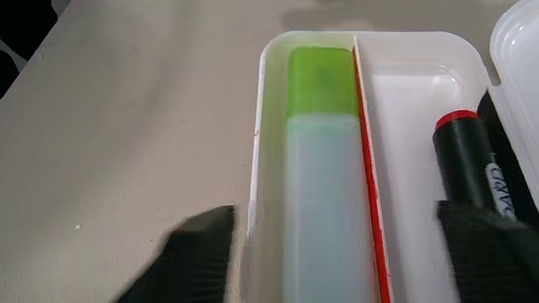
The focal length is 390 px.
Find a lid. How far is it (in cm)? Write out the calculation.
Pixel: (322, 72)
Edges: (289, 82), (354, 80)
Apparent span = sqrt((354 - 289)**2 + (82 - 80)**2) = 65 px
True span ~ 2.5 cm
Distance = focal length * true span / apparent span = 390 * 2.5 / 65 = 15.0 cm
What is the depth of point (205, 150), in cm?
15.3
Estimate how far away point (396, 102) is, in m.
0.167
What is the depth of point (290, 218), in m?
0.124
